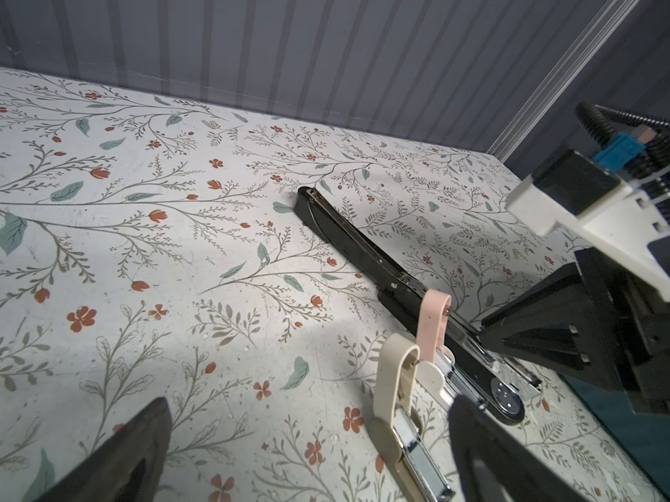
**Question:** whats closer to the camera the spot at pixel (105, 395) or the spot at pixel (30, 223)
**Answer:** The spot at pixel (105, 395).

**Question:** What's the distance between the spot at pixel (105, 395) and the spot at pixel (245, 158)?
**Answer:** Roughly 28.3 cm.

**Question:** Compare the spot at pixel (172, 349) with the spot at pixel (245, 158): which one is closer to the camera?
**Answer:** The spot at pixel (172, 349).

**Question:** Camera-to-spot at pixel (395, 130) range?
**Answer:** Roughly 65.7 cm.

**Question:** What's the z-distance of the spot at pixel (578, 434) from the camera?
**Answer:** Roughly 28.0 cm.

